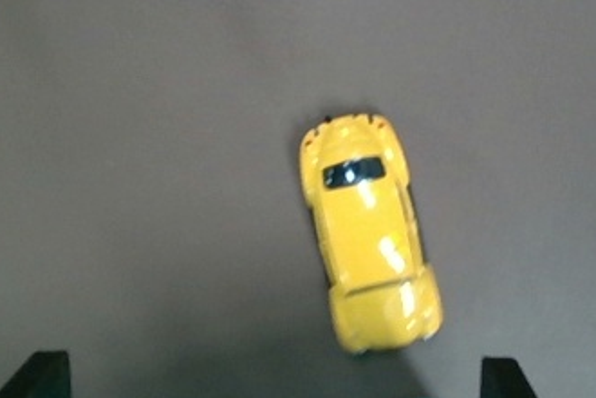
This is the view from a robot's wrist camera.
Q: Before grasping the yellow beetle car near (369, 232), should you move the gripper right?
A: Yes
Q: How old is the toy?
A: Can't tell from the photo.
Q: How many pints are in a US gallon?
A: 8 pints
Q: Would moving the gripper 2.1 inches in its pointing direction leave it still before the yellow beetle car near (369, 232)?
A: Yes
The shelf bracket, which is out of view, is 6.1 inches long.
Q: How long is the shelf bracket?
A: The shelf bracket is 6.1 inches long.
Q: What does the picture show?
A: A small yellow toy car seen from above on a plain greyish surface, with two dark gripper tips at the bottom corners.
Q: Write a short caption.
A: A shiny yellow toy car on a plain grey surface.
